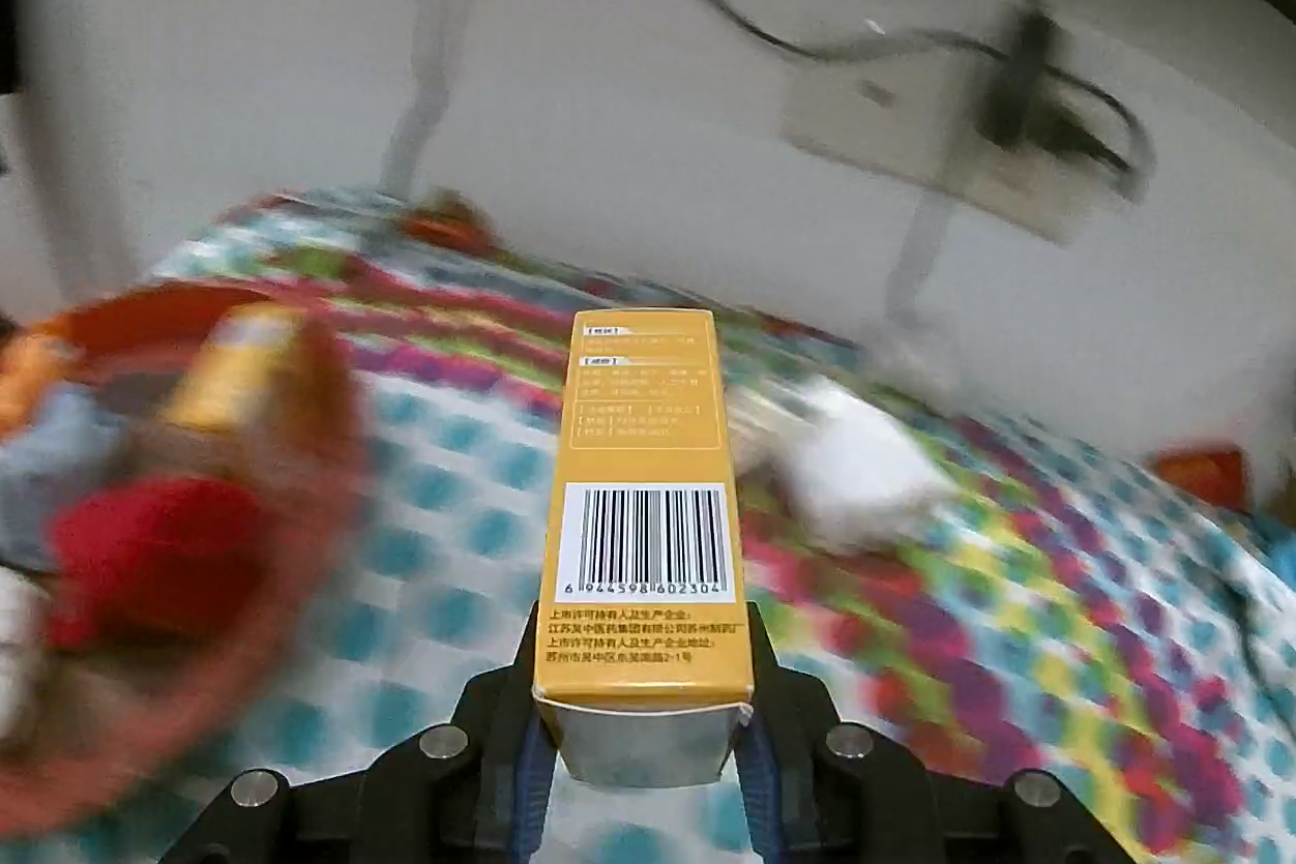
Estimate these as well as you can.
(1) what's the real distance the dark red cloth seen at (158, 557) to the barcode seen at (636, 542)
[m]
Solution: around 0.16 meters
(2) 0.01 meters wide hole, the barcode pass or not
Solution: nope
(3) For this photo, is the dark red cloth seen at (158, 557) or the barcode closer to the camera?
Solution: the barcode
